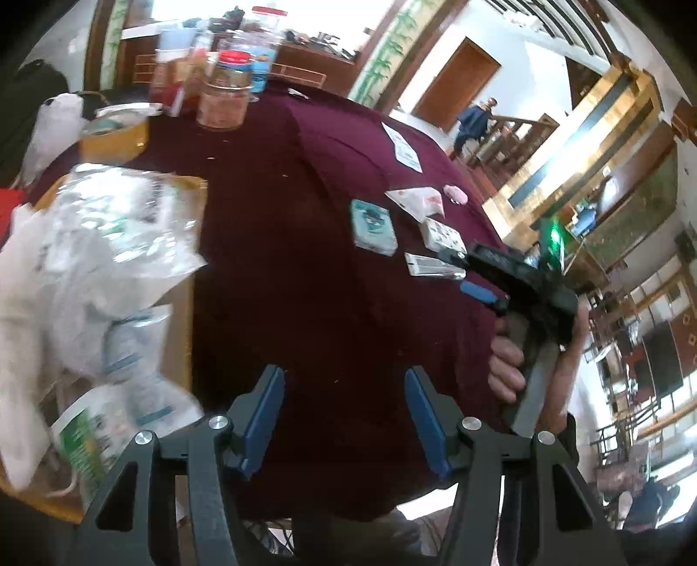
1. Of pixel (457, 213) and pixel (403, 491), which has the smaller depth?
pixel (403, 491)
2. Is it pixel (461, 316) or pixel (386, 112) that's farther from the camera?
pixel (386, 112)
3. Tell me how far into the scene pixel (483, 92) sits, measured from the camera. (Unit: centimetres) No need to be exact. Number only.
316
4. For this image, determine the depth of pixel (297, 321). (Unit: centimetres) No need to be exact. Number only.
23
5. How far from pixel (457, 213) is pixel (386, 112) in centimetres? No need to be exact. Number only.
105
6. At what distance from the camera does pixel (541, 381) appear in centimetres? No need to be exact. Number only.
18
